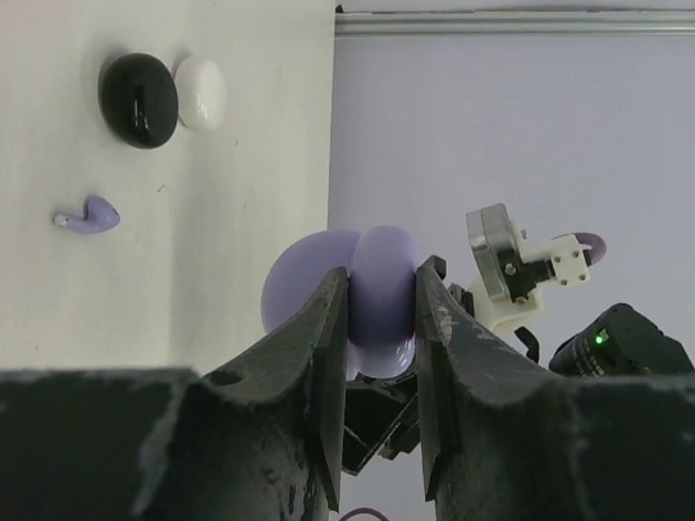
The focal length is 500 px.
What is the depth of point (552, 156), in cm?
84.5
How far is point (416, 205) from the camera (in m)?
0.856
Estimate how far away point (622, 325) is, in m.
0.265
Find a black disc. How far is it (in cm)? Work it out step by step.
Pixel: (138, 91)
Edge pixels: (138, 54), (138, 146)
Apparent size = 146 - 54 = 92 px
Real size ≈ 4.6 cm
Distance = focal length × real size / apparent size = 500 × 4.6 / 92 = 25.0 cm
